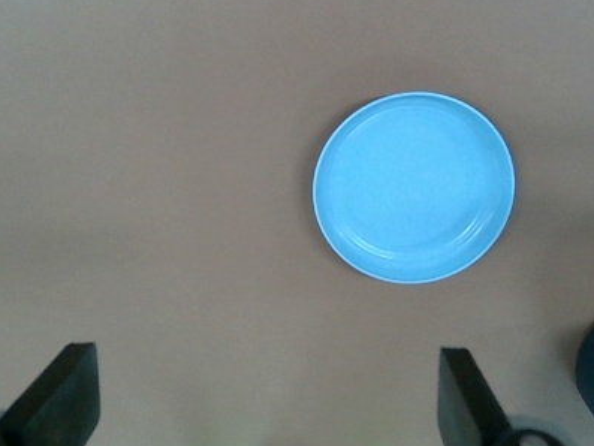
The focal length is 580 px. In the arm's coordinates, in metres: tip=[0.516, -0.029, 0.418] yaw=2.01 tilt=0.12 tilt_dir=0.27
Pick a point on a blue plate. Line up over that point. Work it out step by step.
Blue plate: pixel (415, 187)
Where the gripper would land: (305, 113)
Gap right in the image: about 0.110 m
Gap up in the image: about -0.076 m
Image right, in the arm's axes = (cos(yaw), sin(yaw)) = (cos(2.01), sin(2.01)) = (-0.425, 0.905)
Image up, in the arm's axes = (-sin(yaw), cos(yaw)) = (-0.905, -0.425)
Move = gap right * image right + gap up * image up = 0.110 * (-0.425, 0.905) + (-0.076) * (-0.905, -0.425) = (0.022, 0.132) m
New position = tip + move = (0.516, -0.029) + (0.022, 0.132) = (0.538, 0.103) m
Length of the move = sqrt(0.022^2 + 0.132^2) = 0.134 m
Lined up to begin with (within 0.02 m)? 0.134 >= 0.02, so no
